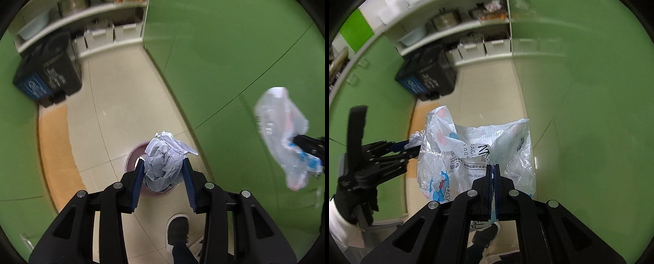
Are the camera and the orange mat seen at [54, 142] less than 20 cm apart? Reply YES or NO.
NO
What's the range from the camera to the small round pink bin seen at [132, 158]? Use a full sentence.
The depth of the small round pink bin seen at [132, 158] is 44.3 cm.
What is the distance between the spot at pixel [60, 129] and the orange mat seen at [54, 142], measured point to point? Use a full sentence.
The spot at pixel [60, 129] and the orange mat seen at [54, 142] sit about 9.0 cm from each other.
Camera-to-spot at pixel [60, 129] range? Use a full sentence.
The distance from the camera to the spot at pixel [60, 129] is 57.4 cm.
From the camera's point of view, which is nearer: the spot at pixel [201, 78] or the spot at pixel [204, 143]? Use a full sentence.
Out of the spot at pixel [201, 78] and the spot at pixel [204, 143], closest to the camera is the spot at pixel [201, 78].
